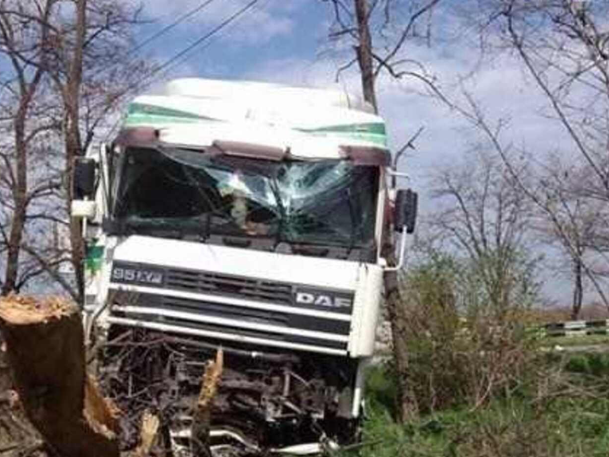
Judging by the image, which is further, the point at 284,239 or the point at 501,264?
the point at 501,264

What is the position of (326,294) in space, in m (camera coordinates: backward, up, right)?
(-11.19, -0.60, 0.20)

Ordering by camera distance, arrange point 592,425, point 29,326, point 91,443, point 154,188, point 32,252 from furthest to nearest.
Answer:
point 32,252
point 154,188
point 592,425
point 91,443
point 29,326

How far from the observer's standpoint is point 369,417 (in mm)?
14582

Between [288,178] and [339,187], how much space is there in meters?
0.50

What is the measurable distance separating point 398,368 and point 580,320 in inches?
362

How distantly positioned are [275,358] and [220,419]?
747 millimetres

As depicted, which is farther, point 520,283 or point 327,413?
point 520,283

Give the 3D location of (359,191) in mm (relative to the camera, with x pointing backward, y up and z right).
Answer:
(-11743, 360, 525)

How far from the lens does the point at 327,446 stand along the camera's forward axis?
11.4 metres

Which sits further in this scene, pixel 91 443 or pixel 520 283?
pixel 520 283

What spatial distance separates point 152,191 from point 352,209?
193 cm

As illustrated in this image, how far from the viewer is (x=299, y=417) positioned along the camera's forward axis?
11320mm

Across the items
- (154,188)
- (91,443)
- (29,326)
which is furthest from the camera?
(154,188)

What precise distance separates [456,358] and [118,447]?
10387 mm

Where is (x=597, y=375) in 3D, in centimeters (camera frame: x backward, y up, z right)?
(-956, -114, 227)

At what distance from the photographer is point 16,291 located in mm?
25061

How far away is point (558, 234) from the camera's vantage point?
22.9ft

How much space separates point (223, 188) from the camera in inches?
452

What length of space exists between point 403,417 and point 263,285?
6309mm

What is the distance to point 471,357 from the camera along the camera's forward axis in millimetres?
16307

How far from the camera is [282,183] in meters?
11.5

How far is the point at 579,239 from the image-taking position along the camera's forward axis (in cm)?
687
